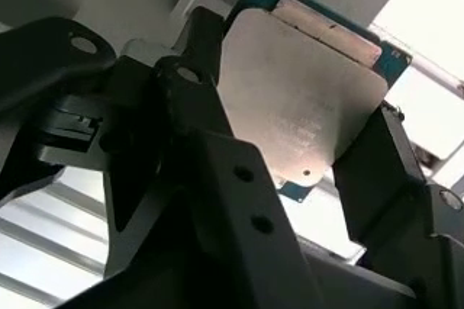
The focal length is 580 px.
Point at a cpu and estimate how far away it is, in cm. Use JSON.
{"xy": [300, 90], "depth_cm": 14.4}
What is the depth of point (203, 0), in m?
0.23
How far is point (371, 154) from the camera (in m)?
0.14
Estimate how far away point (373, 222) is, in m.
0.13
